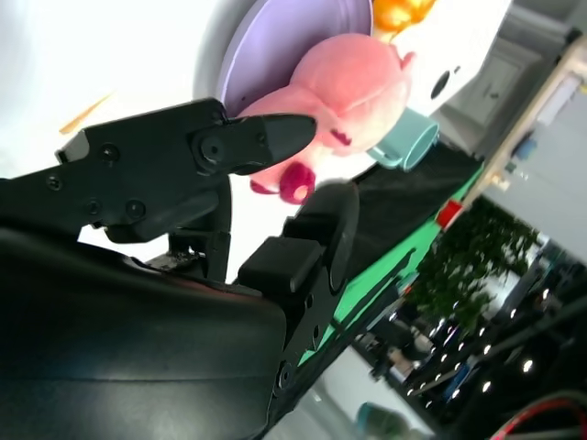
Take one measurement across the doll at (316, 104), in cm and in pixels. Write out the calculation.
True size ≈ 9.4 cm
Edge pixels: (291, 76), (362, 153)
Size in the image = √((362 - 291)² + (153 - 76)²) = 105 px
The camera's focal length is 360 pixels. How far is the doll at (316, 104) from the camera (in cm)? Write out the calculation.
Distance from the camera = focal length · true size / size in the image = 360 · 9.4 / 105 = 32.2 cm
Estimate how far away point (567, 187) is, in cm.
201.6
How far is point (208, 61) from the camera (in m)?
0.274
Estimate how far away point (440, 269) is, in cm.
396.5
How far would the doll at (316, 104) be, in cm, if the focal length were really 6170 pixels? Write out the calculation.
Distance from the camera = focal length · true size / size in the image = 6170 · 9.4 / 105 = 552.4 cm
